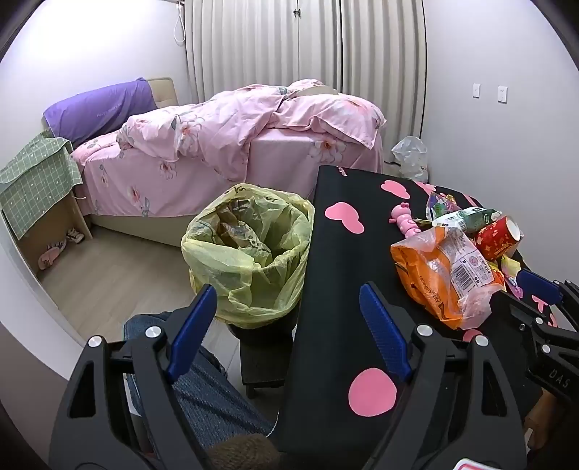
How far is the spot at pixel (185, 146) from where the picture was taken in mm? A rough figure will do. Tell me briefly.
578 mm from the camera.
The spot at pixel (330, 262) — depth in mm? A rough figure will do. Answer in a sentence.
The depth is 280 mm.
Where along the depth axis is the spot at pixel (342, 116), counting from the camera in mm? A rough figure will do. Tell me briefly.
Looks like 529 mm.
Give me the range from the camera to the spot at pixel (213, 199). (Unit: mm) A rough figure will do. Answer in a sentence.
That's 784 mm.
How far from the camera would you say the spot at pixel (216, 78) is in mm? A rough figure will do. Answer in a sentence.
I'd estimate 2060 mm.
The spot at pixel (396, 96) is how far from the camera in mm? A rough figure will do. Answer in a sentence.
That's 1754 mm.
